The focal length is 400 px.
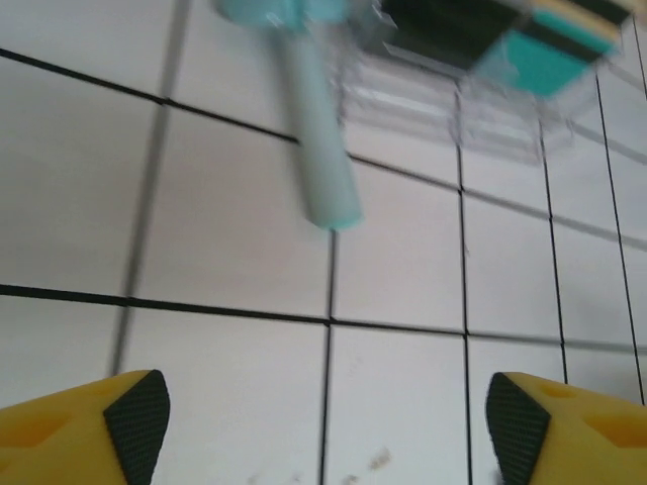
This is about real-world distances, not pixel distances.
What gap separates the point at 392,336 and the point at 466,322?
0.060 meters

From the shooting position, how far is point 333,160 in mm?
207

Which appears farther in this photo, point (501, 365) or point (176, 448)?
point (501, 365)

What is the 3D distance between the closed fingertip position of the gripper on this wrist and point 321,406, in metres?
0.119

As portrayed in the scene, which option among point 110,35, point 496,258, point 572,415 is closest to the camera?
point 572,415

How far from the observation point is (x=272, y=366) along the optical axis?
196 mm

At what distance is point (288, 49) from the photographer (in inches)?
8.68

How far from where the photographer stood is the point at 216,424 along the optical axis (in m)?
0.179

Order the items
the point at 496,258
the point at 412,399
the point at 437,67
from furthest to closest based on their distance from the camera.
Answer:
the point at 496,258
the point at 437,67
the point at 412,399

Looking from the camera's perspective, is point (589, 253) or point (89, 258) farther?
point (589, 253)

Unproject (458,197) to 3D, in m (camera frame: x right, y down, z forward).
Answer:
(0.096, -0.033, 0.279)

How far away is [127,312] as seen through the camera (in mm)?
172

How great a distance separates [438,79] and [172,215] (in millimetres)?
215

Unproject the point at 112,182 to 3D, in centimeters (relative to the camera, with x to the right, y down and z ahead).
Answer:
(-9.5, -2.8, 18.0)

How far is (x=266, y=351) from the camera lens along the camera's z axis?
0.642 feet

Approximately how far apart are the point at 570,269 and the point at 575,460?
12.07 inches

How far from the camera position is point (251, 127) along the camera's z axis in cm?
21.7

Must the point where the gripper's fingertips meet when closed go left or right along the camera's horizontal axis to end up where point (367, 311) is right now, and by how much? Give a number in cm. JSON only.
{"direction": "right", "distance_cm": 2.5}

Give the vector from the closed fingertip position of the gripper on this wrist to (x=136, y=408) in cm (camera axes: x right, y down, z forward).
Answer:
(-4.0, 0.0, -1.2)

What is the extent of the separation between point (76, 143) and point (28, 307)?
0.073 metres

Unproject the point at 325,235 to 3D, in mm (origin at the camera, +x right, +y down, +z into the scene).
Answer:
(2, -5, 224)

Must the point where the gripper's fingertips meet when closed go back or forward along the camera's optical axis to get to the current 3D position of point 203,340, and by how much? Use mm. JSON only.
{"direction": "forward", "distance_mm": 90}

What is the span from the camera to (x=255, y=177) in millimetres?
212

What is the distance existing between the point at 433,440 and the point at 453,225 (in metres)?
0.135

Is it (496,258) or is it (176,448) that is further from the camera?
(496,258)

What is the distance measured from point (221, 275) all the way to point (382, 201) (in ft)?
0.361

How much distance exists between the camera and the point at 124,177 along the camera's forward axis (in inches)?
7.19
